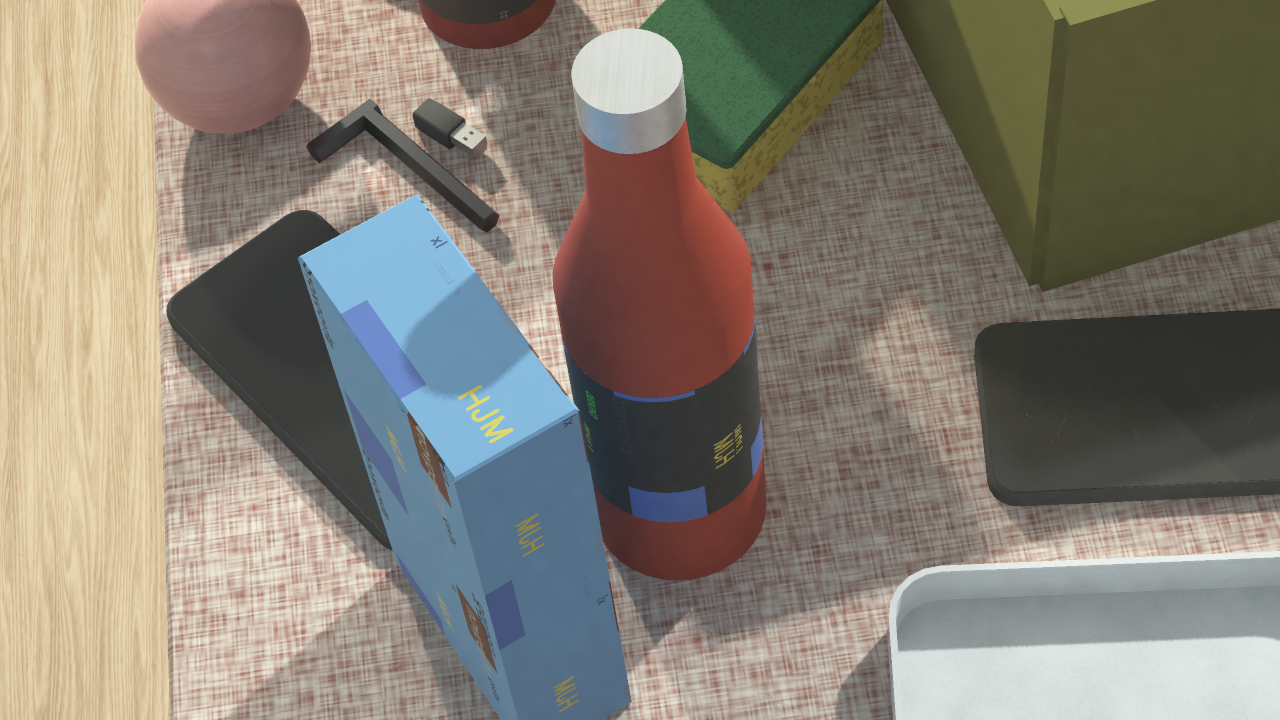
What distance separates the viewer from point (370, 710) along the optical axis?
0.820 meters

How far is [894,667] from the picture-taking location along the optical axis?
0.789 meters

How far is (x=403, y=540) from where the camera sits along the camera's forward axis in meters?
0.804

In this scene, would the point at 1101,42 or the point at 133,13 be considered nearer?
the point at 1101,42

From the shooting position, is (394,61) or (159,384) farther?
(159,384)

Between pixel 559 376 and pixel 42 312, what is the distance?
122.1cm

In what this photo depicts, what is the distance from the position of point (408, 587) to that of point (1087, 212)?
0.883ft

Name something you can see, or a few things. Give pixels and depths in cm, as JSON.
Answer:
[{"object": "ball", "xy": [223, 60], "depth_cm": 91.2}, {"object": "hex key", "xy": [408, 155], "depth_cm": 94.0}]

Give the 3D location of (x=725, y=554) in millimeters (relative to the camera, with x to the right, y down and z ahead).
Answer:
(29, 66, 832)

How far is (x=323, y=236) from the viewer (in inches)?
36.25

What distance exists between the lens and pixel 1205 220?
2.910 feet

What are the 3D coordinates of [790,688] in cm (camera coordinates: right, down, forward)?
(5.0, 10.8, 81.2)

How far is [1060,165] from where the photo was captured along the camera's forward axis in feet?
2.729

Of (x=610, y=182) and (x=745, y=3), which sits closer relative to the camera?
(x=610, y=182)

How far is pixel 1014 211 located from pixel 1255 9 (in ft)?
0.410

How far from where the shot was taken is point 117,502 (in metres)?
1.911

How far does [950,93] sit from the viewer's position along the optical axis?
92.2 cm

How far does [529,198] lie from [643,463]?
0.620ft
